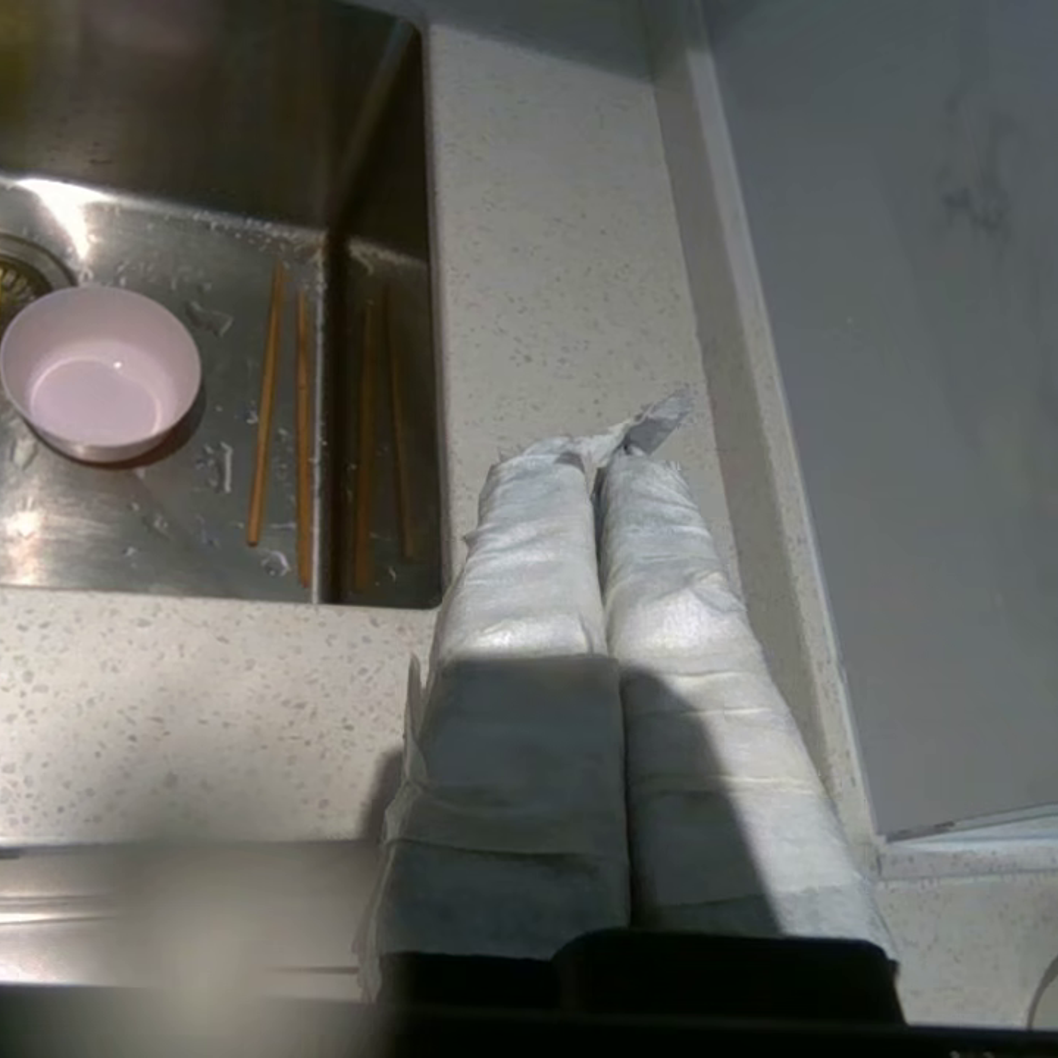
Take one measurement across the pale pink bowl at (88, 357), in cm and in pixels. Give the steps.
Real size ≈ 11.9 cm
Edge pixels: (34, 303), (165, 434)
Size in pixels = √((165 - 34)² + (434 - 303)²) = 185 px
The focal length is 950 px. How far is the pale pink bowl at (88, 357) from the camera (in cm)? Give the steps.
Distance from the camera = focal length · real size / size in pixels = 950 · 11.9 / 185 = 61.1 cm
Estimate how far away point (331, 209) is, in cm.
73.9
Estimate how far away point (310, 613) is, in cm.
41.2
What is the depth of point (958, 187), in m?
0.41
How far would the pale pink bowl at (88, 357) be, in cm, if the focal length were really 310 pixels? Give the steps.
Distance from the camera = focal length · real size / size in pixels = 310 · 11.9 / 185 = 19.9 cm
